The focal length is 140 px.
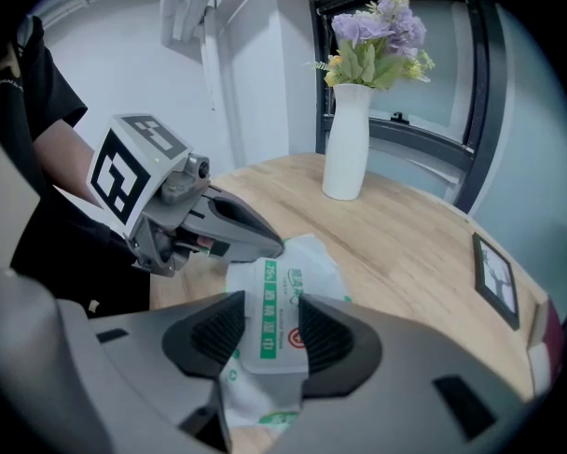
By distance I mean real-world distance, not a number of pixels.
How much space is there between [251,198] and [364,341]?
0.34m

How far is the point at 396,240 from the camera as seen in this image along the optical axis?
214mm

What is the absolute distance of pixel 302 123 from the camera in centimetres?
74.5

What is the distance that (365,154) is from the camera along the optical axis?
0.818 ft

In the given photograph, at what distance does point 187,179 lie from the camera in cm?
10.4

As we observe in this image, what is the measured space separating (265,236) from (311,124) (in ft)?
3.13

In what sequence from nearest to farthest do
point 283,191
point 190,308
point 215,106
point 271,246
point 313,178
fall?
point 190,308, point 271,246, point 283,191, point 313,178, point 215,106

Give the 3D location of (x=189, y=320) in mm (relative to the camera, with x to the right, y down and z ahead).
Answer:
(-44, 45, 51)

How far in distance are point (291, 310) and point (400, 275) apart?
169mm

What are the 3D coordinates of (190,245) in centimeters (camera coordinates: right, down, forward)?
(-8.3, 1.7, 11.1)

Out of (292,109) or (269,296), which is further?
(292,109)

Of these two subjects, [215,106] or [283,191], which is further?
[215,106]

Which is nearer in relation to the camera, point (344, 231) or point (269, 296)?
point (269, 296)

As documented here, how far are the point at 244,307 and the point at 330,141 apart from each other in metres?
0.33

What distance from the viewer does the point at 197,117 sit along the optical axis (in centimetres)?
106.4

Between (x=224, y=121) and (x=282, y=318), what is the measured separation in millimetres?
1364

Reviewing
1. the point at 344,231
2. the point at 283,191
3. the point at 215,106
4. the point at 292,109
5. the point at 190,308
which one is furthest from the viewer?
the point at 215,106

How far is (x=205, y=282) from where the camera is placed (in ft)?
0.57

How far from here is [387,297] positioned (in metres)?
0.15

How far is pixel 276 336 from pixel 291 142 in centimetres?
90.8

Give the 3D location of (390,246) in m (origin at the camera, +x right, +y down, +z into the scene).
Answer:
(0.181, 0.032, 0.207)

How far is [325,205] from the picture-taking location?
0.30 metres

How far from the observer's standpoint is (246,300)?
12.2 cm
